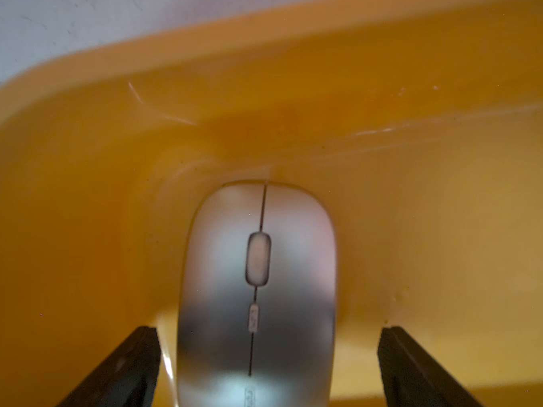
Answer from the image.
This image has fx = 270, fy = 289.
| range to the spot at <508, 131> | 4.0 inches |
| the spot at <447, 343> depth beyond the spot at <310, 300> | 0.9 inches |
| viewer distance to the spot at <520, 183> | 4.1 inches |
| distance the spot at <84, 34> to the spot at <520, 183> | 7.5 inches |
| 3D dist the spot at <310, 300> to the spot at <447, 343> | 2.8 inches |
| sensor-to-spot at <84, 34> distance | 4.5 inches |
| viewer distance to the spot at <54, 401> | 3.8 inches |
| the spot at <243, 208> camera distance | 3.8 inches |
